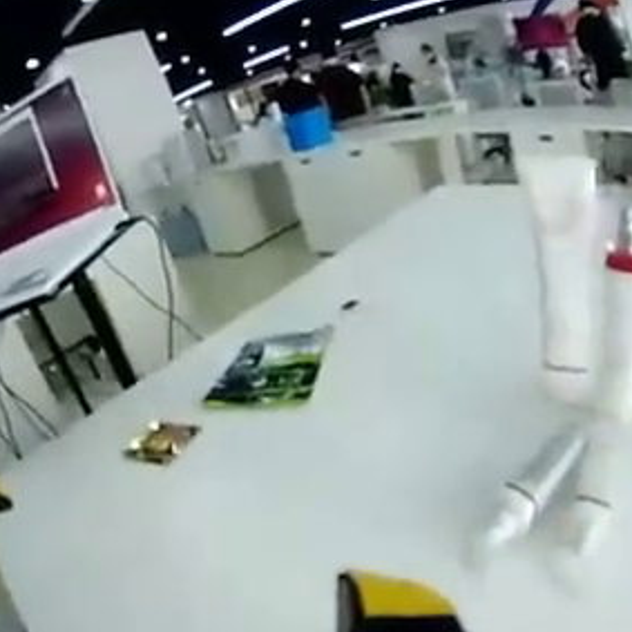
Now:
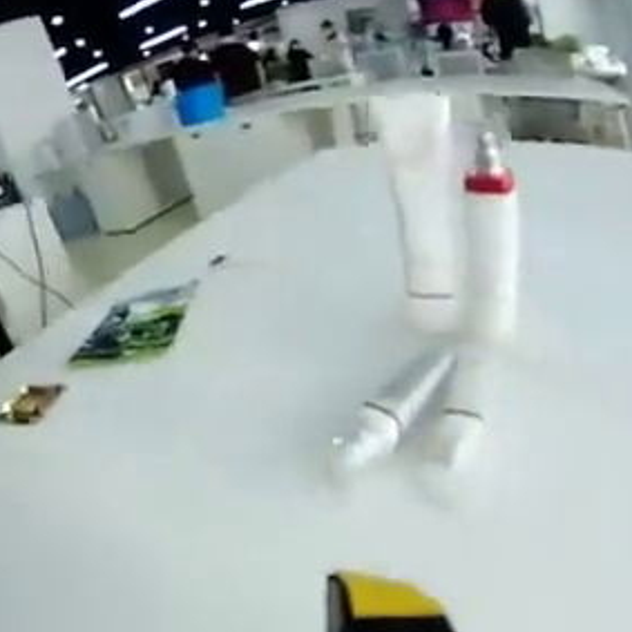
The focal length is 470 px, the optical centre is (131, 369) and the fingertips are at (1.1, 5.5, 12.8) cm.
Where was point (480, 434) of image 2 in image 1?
[609, 521]
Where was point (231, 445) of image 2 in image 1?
[370, 510]
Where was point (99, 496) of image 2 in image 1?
[236, 550]
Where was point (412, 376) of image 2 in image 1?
[549, 457]
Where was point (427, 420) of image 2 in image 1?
[560, 504]
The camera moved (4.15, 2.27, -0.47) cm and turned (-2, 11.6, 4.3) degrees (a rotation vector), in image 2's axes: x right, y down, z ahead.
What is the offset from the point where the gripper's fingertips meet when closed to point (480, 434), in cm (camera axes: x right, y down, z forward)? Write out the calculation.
Same point in image 1: (609, 521)
Lens distortion: too large to triangulate
Estimated depth ~ 20.5 cm
Right of the camera ~ 19.3 cm
Down from the camera ~ 3.6 cm
From the fingertips = (right, down, depth) - fingertips = (19.3, 3.6, 20.5) - (1.1, 5.5, 12.8) = (18.2, -1.9, 7.7) cm
Would closing now pinch that exact spot? no
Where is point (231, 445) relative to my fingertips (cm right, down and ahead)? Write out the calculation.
Same point in image 1: (370, 510)
Lens distortion: too large to triangulate
Estimated depth ~ 31.0 cm
Right of the camera ~ 6.7 cm
Down from the camera ~ 5.2 cm
From the fingertips = (right, down, depth) - fingertips = (6.7, 5.2, 31.0) - (1.1, 5.5, 12.8) = (5.6, -0.3, 18.2) cm
Would closing now pinch that exact spot? no
